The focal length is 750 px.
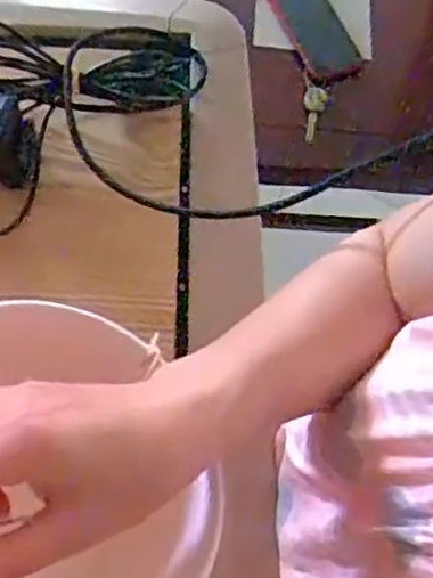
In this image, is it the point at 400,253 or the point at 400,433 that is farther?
the point at 400,253

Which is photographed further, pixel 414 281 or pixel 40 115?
pixel 40 115

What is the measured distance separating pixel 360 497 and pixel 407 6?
2.578 feet

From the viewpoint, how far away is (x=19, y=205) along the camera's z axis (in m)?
0.53

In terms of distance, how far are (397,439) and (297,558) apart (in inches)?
5.24

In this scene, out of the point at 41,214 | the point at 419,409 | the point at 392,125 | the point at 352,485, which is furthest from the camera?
the point at 392,125

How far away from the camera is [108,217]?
1.775ft

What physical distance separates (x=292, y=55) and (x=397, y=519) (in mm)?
747

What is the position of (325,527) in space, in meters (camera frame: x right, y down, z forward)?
(0.060, 0.132, 0.438)

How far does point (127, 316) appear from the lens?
0.52 meters

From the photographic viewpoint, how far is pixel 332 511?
43.1 centimetres

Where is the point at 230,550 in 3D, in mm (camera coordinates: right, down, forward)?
(9, 164, 496)

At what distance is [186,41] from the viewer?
60.1 cm

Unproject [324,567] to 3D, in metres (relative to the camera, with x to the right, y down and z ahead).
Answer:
(0.060, 0.155, 0.443)

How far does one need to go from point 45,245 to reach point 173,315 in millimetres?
104

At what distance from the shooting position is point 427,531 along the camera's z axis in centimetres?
35.2

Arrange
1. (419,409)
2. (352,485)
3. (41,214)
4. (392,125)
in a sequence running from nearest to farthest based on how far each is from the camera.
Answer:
(419,409), (352,485), (41,214), (392,125)

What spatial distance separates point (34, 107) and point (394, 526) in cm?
36.4

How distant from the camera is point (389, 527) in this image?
37.4 centimetres

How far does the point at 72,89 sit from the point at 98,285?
0.480 ft

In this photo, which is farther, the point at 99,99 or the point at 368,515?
the point at 99,99

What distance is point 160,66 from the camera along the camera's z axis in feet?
1.85

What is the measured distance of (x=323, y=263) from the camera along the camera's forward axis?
17.40 inches
